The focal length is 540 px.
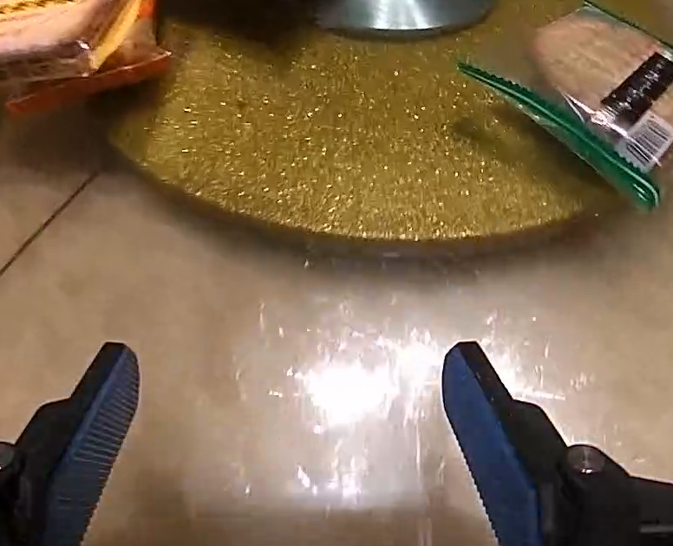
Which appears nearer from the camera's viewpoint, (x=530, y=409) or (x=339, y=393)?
(x=530, y=409)

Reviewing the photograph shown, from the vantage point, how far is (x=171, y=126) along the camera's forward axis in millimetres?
194

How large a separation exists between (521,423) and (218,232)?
13.6cm

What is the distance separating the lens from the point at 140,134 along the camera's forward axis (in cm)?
19.3

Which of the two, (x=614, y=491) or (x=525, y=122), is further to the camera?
(x=525, y=122)

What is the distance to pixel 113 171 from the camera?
0.693 feet

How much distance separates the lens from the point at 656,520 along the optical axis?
0.071 metres

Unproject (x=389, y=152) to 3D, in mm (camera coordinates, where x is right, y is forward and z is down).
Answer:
(19, 184, -42)

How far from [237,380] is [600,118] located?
14.6cm

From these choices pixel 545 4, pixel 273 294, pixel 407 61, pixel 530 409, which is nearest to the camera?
pixel 530 409

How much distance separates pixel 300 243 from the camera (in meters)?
0.190

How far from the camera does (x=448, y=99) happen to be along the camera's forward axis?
198mm

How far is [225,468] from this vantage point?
151 mm

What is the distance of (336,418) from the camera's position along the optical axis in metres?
0.159

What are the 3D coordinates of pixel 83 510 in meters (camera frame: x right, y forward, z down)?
(-0.043, 0.080, 0.043)

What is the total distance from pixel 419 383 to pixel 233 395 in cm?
5.8

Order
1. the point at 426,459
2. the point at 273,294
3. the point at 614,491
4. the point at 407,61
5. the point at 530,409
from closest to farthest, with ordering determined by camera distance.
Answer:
the point at 614,491 → the point at 530,409 → the point at 426,459 → the point at 273,294 → the point at 407,61

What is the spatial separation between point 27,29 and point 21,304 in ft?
0.346

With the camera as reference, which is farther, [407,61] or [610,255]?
[407,61]

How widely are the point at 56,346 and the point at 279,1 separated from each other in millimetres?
187

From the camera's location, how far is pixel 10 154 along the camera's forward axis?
0.219 metres

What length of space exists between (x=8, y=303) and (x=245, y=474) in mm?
114

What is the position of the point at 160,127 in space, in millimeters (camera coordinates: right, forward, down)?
(-68, 194, -56)
